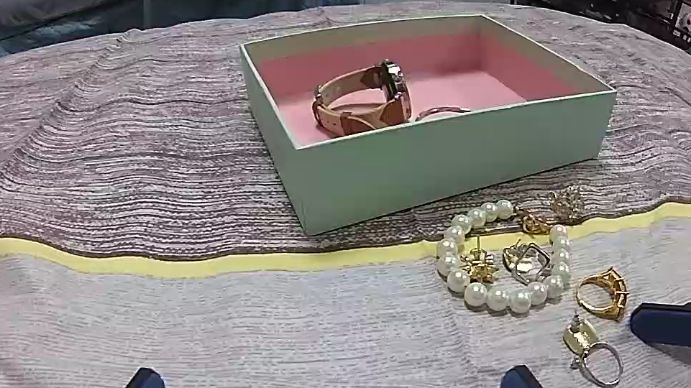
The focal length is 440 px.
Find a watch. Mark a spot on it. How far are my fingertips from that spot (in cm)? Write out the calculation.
Where the fingertips would meet: at (329, 361), depth ≈ 13.1 cm
Watch: at (385, 75), depth ≈ 25.9 cm
Ahead = object depth − fingertip depth = 25.9 − 13.1 = 12.8 cm
Right of the fingertips ≈ 3.4 cm
Down from the fingertips ≈ -14.1 cm
Distance = √(ahead² + right² + down²) = √(12.8² + 3.4² + (-14.1)²) = 19.3 cm
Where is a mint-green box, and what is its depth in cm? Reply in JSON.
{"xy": [461, 59], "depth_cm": 33.1}
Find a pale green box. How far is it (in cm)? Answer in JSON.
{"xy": [349, 179], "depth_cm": 19.2}
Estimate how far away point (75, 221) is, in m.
0.204
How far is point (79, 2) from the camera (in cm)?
81.3
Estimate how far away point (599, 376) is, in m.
0.142
